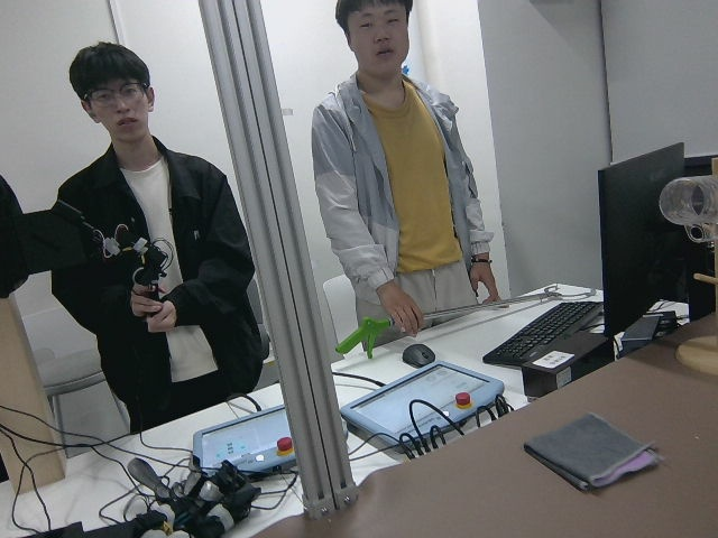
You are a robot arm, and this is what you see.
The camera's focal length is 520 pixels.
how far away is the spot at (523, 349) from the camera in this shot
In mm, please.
Around 1261mm.
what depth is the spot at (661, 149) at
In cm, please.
Around 113.7cm.
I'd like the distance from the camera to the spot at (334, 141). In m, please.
Around 1.506m.
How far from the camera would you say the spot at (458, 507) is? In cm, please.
Around 63.9cm.
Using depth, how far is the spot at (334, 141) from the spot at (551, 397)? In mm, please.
Around 952mm.
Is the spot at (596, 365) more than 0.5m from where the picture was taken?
Yes.
